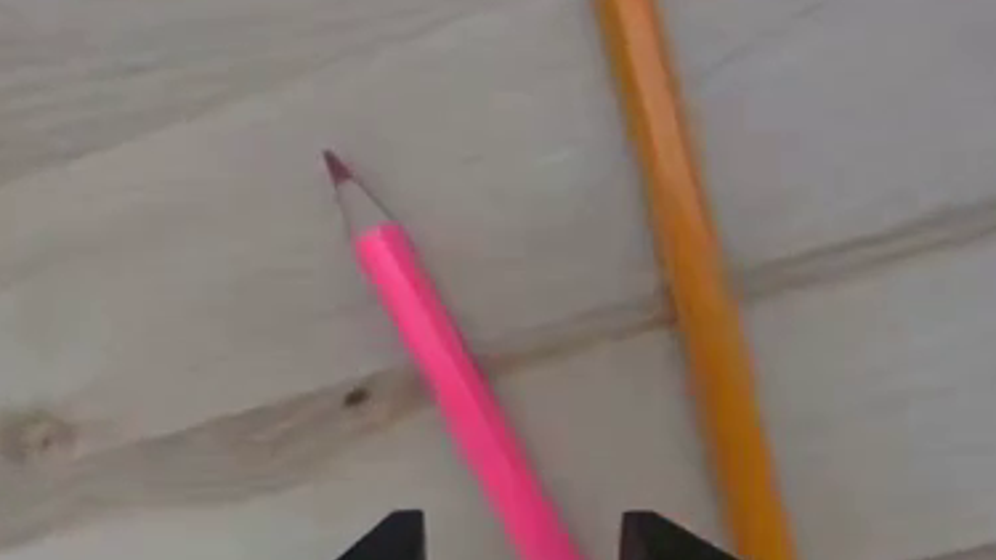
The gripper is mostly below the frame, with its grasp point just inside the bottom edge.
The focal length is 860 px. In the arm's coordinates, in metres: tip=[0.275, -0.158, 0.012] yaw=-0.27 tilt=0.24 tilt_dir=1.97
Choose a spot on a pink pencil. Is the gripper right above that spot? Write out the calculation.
Pink pencil: pixel (490, 449)
Spot straight below the gripper: (535, 506)
Gap right in the picture ≈ -0.007 m
Gap up in the picture ≈ 0.008 m
Picture right, in the arm's axes = (cos(yaw), sin(yaw)) = (cos(-0.27), sin(-0.27)) = (0.964, -0.267)
Picture up, in the arm's axes = (-sin(yaw), cos(yaw)) = (0.267, 0.964)
Move = gap right × picture right + gap up × picture up = -0.007 × (0.964, -0.267) + 0.008 × (0.267, 0.964) = (-0.005, 0.010) m
Target = tip + move = (0.275, -0.158) + (-0.005, 0.010) = (0.270, -0.148) m
Length of the move = √((-0.005)² + 0.010²) = 0.011 m
Lined up (within 0.02 m)? 0.011 < 0.02, so yes
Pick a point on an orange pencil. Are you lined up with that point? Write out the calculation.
Orange pencil: pixel (710, 317)
Spot straight below the gripper: (535, 506)
Gap right in the picture ≈ 0.024 m
Gap up in the picture ≈ 0.029 m
Picture right, in the arm's axes = (cos(yaw), sin(yaw)) = (cos(-0.27), sin(-0.27)) = (0.964, -0.267)
Picture up, in the arm's axes = (-sin(yaw), cos(yaw)) = (0.267, 0.964)
Move = gap right × picture right + gap up × picture up = 0.024 × (0.964, -0.267) + 0.029 × (0.267, 0.964) = (0.031, 0.022) m
Target = tip + move = (0.275, -0.158) + (0.031, 0.022) = (0.306, -0.136) m
Length of the move = √(0.031² + 0.022²) = 0.038 m
Lined up (within 0.02 m)? 0.038 ≥ 0.02, so no
